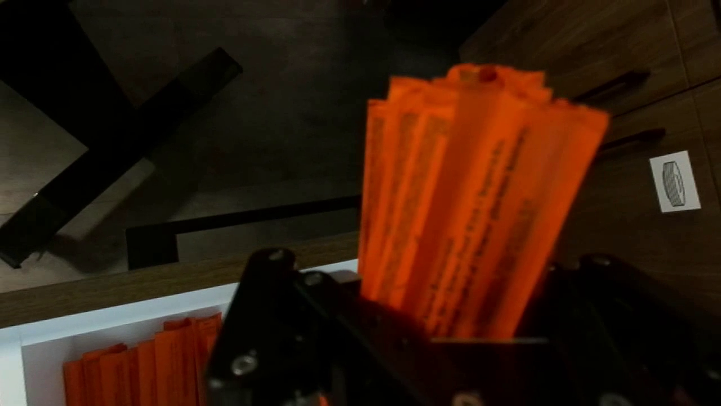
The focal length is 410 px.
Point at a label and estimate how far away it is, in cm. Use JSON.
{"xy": [675, 182], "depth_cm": 70.6}
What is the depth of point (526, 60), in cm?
103.1
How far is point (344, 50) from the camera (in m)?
1.258
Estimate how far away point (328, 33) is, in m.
1.250
